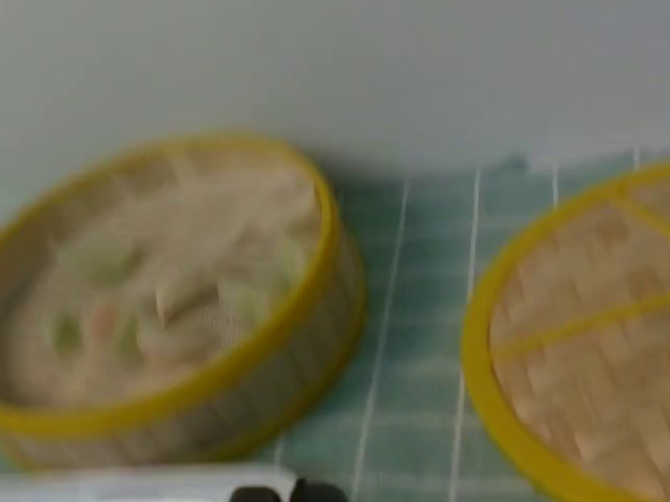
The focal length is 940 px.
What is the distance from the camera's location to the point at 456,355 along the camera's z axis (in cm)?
50.9

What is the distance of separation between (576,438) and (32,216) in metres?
0.395

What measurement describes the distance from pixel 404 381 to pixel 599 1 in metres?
0.238

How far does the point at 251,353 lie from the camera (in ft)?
1.526

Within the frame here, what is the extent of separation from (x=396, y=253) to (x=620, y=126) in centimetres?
15.8

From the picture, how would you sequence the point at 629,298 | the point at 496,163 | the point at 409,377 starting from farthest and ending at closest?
the point at 496,163, the point at 409,377, the point at 629,298

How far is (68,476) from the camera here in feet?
1.635

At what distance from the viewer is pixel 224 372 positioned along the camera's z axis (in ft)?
1.509

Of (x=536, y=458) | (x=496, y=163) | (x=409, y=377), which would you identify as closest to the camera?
(x=536, y=458)

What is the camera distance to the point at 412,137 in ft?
2.055

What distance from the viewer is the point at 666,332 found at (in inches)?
17.44

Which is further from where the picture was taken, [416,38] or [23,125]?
[23,125]

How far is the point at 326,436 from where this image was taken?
19.34 inches

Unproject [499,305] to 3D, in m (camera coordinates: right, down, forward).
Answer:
(0.086, 0.029, 0.504)

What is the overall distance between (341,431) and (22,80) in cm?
33.0

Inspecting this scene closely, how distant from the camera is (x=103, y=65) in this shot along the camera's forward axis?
2.012 ft

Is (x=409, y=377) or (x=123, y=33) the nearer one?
(x=409, y=377)

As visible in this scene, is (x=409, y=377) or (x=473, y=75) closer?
(x=409, y=377)

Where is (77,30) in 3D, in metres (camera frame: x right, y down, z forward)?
(-0.164, -0.140, 0.597)

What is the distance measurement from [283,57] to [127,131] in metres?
0.130

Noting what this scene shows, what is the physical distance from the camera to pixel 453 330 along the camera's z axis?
52.3 cm

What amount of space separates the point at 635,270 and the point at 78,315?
0.334 metres

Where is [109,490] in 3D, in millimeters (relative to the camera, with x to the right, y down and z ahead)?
(-120, 128, 487)
